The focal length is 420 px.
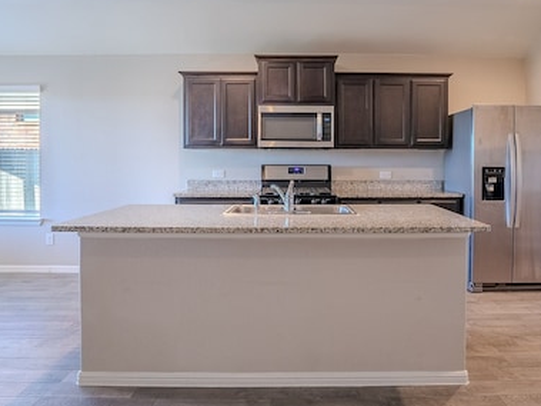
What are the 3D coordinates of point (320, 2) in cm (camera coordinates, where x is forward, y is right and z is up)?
(382, 48, 191)

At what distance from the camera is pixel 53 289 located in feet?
13.9

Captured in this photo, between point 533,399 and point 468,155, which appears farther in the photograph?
point 468,155

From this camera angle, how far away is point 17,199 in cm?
495

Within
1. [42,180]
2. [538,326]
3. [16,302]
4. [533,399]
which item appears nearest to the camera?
[533,399]

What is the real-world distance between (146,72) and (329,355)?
3.78m

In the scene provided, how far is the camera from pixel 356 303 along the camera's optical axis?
2.34 m

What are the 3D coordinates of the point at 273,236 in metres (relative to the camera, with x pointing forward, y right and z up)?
(2.28, 0.02, -0.17)

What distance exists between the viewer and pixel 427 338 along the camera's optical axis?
7.71 feet

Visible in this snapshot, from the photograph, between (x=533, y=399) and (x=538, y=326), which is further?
(x=538, y=326)

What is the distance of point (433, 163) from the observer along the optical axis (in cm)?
473

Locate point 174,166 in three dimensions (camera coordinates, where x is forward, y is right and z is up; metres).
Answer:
(4.86, -1.09, 0.43)

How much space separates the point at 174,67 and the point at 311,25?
165cm

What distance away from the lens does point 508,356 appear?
2.66m

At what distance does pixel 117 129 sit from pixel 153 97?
54 centimetres

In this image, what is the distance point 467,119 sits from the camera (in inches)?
158

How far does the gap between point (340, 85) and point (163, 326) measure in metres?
3.08

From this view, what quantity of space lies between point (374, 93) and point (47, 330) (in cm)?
365

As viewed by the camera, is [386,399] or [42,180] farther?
[42,180]

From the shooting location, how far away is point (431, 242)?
2.29 meters

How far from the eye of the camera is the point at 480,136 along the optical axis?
12.8 feet

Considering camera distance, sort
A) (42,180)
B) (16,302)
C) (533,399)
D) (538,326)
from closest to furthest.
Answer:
(533,399) → (538,326) → (16,302) → (42,180)

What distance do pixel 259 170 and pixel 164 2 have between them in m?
1.99
